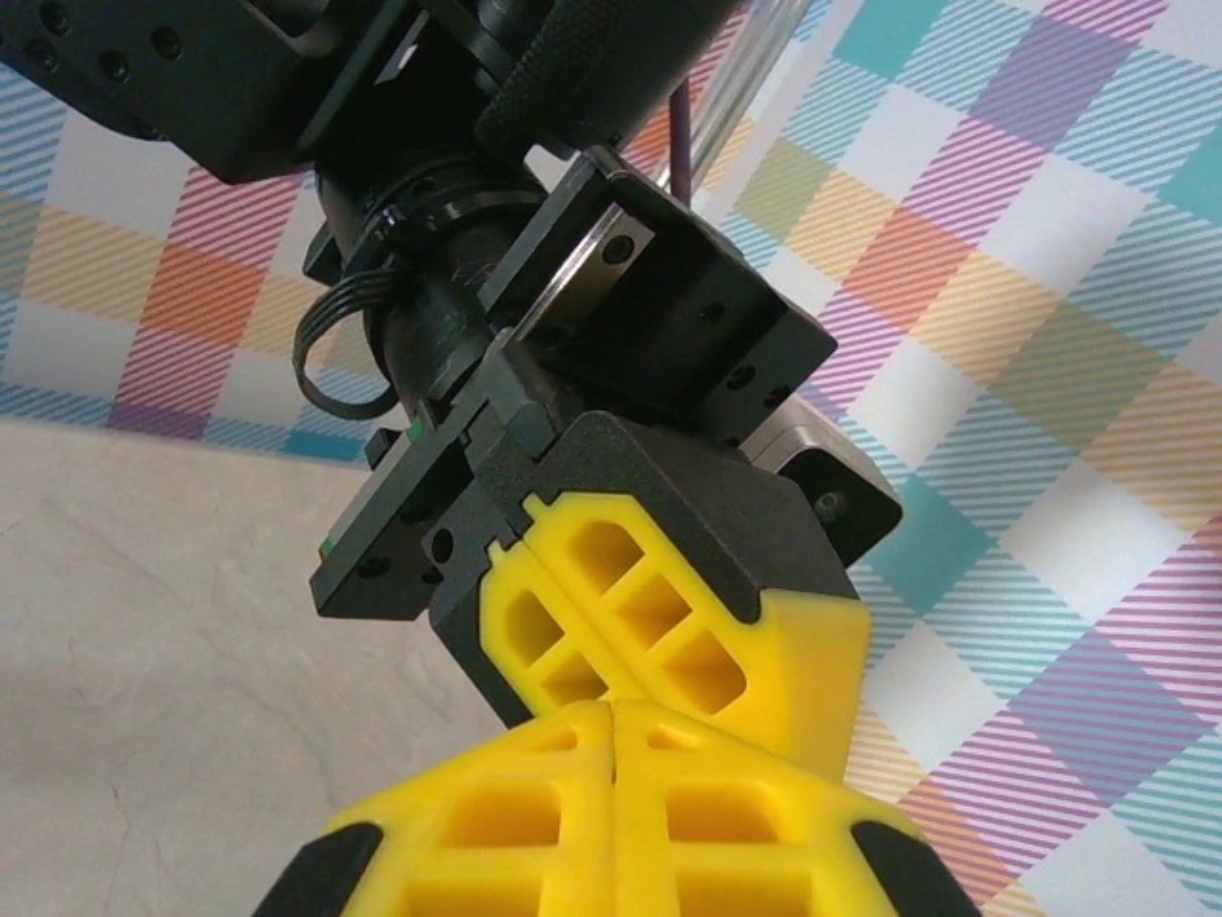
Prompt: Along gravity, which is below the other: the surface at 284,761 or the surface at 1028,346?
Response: surface at 284,761

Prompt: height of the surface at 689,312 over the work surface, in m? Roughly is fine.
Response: 0.43

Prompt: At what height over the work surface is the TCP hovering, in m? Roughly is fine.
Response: 0.39

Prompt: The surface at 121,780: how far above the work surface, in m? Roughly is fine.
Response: 0.00

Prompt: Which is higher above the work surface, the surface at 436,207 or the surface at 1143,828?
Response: surface at 436,207

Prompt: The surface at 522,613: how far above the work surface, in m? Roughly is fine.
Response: 0.38

